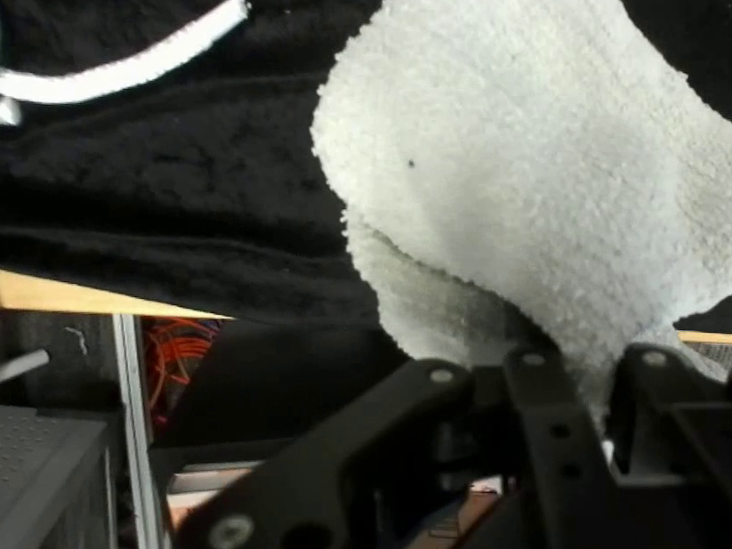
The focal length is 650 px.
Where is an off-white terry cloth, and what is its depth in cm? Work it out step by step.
Position in the image: (552, 188)
Opposite edges: (378, 301), (651, 46)
Size in the image = sqrt((651 - 378)^2 + (301 - 46)^2) = 374 px
Physical size ≈ 8.6 cm
Depth = focal length * physical size / size in the image = 650 * 8.6 / 374 = 14.9 cm
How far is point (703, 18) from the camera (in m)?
0.34
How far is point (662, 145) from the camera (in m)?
0.14
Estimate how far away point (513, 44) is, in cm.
14.3
